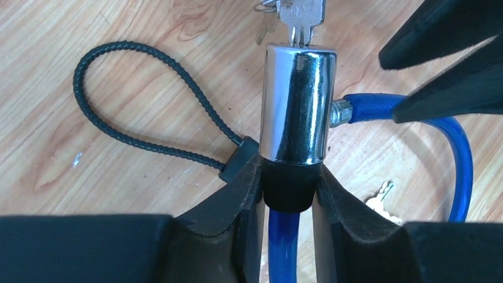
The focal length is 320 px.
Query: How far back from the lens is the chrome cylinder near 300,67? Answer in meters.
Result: 0.100
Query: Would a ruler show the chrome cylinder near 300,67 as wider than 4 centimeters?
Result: no
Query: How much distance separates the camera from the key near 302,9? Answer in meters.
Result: 0.106
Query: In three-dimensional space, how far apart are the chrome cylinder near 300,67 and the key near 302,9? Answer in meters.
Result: 0.021
